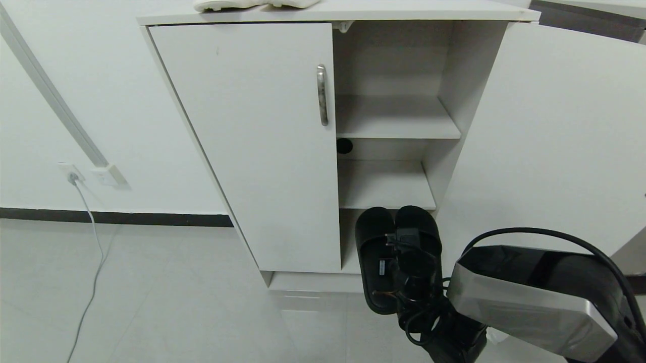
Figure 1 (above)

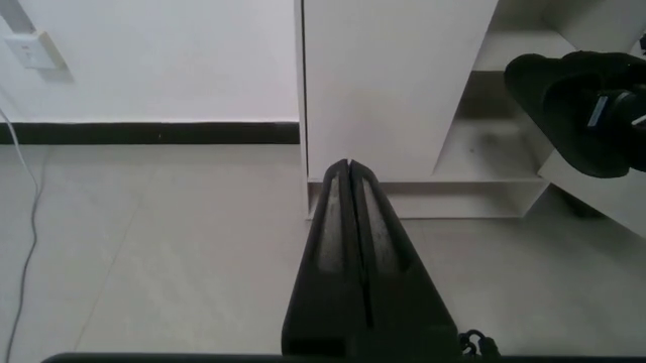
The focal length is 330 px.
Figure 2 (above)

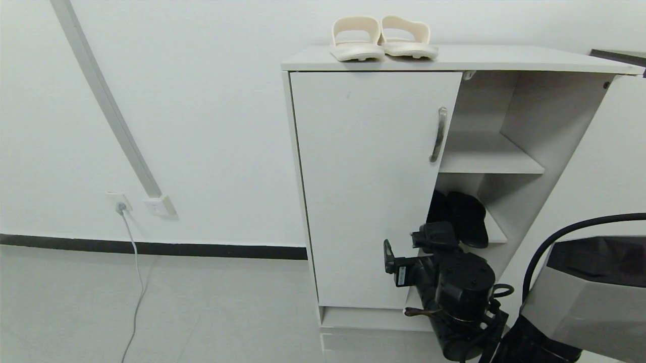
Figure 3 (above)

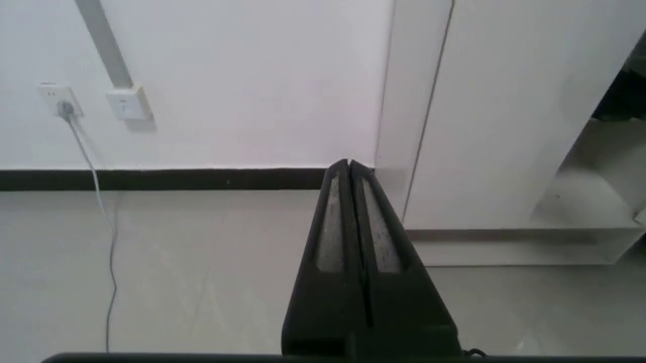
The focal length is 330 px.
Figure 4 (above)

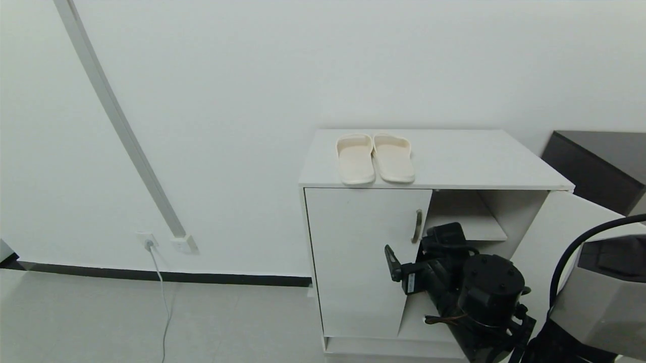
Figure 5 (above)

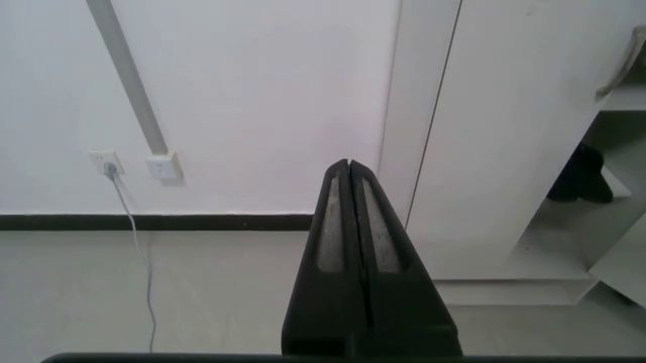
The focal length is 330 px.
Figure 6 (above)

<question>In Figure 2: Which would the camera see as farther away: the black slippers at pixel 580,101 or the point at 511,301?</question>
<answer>The point at 511,301.</answer>
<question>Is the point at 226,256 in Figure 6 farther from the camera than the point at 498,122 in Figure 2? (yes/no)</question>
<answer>Yes.</answer>
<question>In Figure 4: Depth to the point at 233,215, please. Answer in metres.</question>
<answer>Around 0.776 metres.</answer>
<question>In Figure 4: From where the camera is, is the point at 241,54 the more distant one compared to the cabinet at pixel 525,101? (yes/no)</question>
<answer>Yes.</answer>
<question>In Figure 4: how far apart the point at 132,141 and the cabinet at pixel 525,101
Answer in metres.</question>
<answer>Around 0.769 metres.</answer>
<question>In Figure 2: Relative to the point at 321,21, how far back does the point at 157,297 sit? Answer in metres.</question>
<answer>Around 0.210 metres.</answer>
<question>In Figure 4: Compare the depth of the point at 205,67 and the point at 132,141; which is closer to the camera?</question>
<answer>The point at 205,67.</answer>
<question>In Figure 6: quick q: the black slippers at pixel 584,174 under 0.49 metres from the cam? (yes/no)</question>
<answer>No.</answer>
